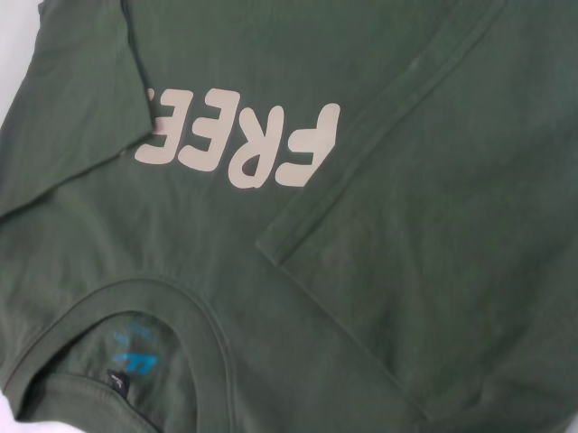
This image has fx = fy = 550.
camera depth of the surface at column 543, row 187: 9.1 in
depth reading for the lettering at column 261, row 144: 12.6 in
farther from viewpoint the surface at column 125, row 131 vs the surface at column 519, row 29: the surface at column 125, row 131
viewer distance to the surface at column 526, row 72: 9.8 in
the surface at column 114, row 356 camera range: 12.8 in
